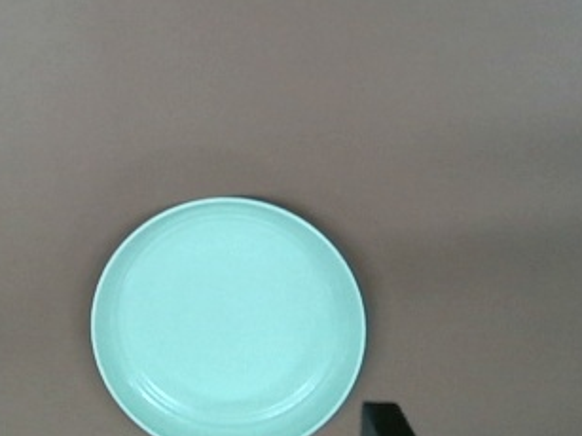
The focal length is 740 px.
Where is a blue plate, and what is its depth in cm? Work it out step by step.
Location: (226, 319)
Edge pixels: (134, 233), (323, 422)
Apparent span = √((323 - 134)² + (422 - 233)²) = 267 px
Actual span ≈ 19.5 cm
Distance = focal length · actual span / apparent span = 740 · 19.5 / 267 = 54.0 cm
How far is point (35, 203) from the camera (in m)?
0.549
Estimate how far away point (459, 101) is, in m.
0.515
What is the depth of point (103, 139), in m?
0.538
